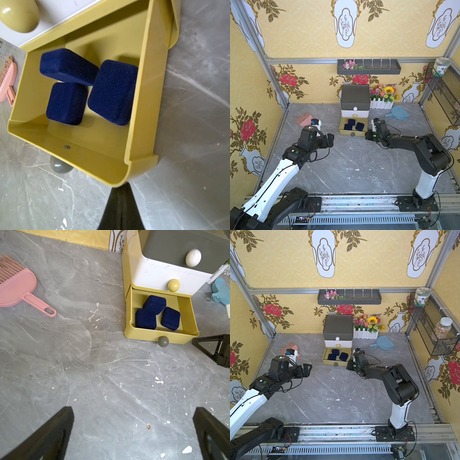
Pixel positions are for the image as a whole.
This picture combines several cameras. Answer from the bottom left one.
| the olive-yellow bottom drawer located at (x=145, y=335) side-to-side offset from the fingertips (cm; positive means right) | 3.8 |
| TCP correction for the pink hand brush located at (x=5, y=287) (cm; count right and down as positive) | [-29.7, -5.7] |
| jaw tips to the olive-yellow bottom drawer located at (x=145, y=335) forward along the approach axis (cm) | 24.8 |
